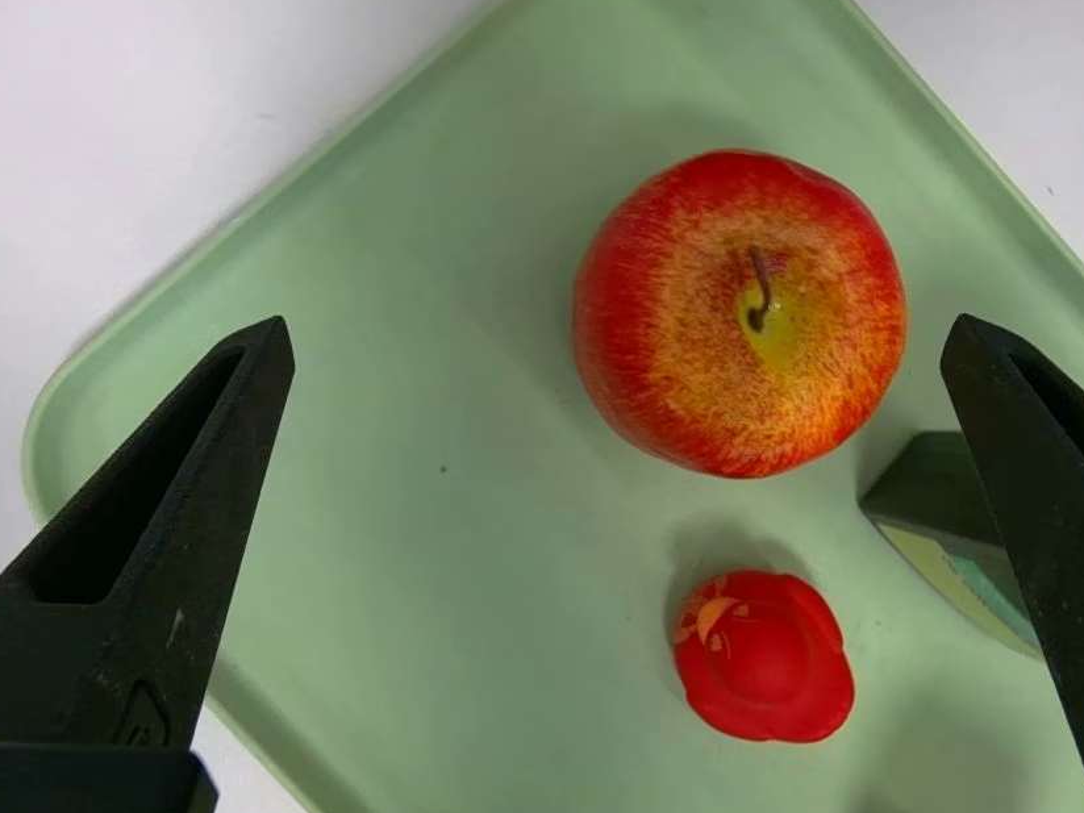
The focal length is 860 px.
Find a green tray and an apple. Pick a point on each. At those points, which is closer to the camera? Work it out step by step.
Green tray: pixel (484, 547), depth: about 24.3 cm
Apple: pixel (741, 311), depth: about 19.1 cm
Comparison: 19.1 < 24.3
Answer: apple
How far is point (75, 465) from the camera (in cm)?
23.3
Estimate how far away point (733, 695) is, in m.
0.22
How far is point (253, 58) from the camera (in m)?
0.24
